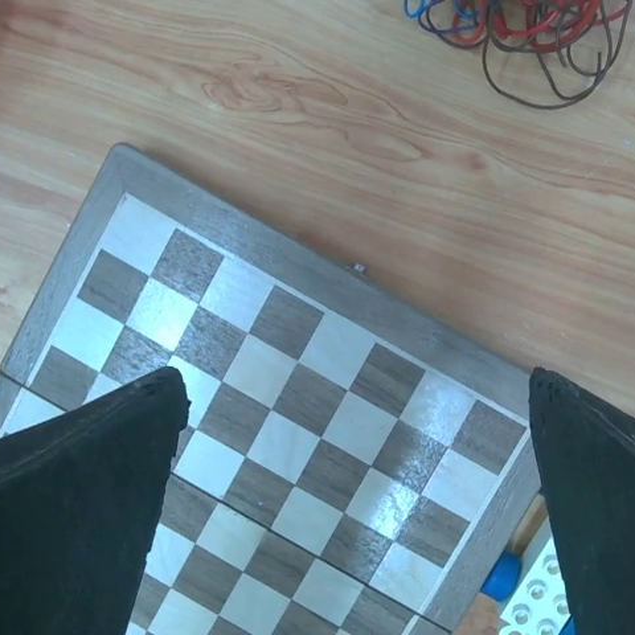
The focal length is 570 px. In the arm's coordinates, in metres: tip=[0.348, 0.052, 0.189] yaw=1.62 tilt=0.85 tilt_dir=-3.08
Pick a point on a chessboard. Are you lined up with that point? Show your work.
Chessboard: pixel (353, 483)
Where the gripper would land if lowered vertically: (371, 339)
Offset right in the image: about -0.010 m
Offset up in the image: about -0.079 m
Image right, in the arm's axes = (cos(yaw), sin(yaw)) = (cos(1.62), sin(1.62)) = (-0.049, 0.999)
Image up, in the arm's axes = (-sin(yaw), cos(yaw)) = (-0.999, -0.049)
Move = offset right * image right + offset up * image up = -0.010 * (-0.049, 0.999) + (-0.079) * (-0.999, -0.049) = (0.079, -0.006) m
New position = tip + move = (0.348, 0.052) + (0.079, -0.006) = (0.427, 0.046) m
Distance to move = sqrt(0.079^2 + (-0.006)^2) = 0.079 m
Lined up (within 0.02 m)? 0.079 >= 0.02, so no
